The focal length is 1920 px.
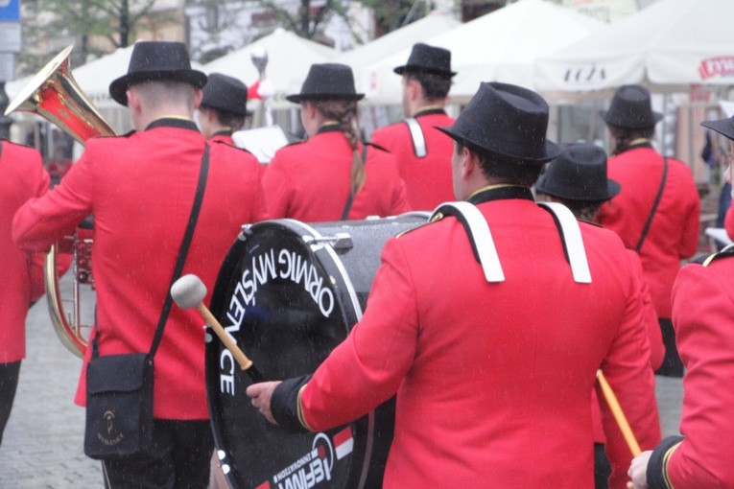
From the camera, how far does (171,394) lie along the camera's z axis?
6378 mm

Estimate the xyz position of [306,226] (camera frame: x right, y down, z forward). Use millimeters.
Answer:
(-162, -48, 5152)

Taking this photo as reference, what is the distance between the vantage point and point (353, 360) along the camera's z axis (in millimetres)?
4149

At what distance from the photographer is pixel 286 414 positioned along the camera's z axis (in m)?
4.48

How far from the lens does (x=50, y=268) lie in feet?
24.0

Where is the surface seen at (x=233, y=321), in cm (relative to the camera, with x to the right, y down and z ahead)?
(-39, 22, 554)

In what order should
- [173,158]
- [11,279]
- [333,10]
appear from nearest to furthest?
[173,158] → [11,279] → [333,10]

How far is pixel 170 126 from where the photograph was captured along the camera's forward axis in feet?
21.0

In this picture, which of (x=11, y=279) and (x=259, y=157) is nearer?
(x=11, y=279)

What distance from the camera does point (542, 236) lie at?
14.0ft

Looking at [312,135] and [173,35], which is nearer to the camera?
[312,135]

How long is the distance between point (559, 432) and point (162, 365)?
2.39 metres

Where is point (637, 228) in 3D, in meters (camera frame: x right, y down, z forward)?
(1.36, -0.08, 9.64)

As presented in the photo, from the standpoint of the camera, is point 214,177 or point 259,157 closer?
point 214,177

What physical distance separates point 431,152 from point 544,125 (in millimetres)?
5431

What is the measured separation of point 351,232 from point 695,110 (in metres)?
23.2

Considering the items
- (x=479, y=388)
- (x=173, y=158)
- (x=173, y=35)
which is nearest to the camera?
(x=479, y=388)

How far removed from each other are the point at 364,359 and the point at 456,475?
323 millimetres

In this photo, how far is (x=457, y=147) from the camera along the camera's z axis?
4.48m

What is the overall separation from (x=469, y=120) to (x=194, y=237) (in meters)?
2.09

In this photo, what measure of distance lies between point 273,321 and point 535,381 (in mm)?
1280

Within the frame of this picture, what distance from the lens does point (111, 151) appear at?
6245 mm

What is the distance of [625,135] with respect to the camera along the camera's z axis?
9.77m
